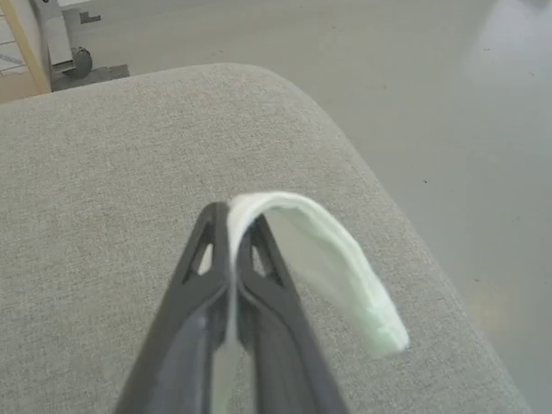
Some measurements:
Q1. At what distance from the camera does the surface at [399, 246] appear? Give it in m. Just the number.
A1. 0.277

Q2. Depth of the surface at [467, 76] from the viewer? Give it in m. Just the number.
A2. 0.905

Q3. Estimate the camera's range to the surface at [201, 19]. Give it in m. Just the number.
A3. 1.006

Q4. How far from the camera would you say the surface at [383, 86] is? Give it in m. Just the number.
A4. 0.887

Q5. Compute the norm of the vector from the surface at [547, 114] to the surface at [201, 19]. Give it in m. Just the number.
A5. 0.719

